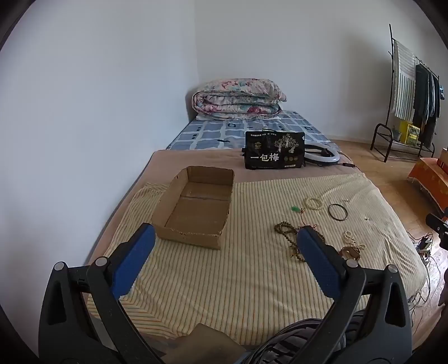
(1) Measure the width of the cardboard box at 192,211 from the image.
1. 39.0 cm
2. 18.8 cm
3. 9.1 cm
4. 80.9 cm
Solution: 2
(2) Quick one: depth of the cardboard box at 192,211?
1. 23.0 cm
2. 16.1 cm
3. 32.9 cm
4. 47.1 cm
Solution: 4
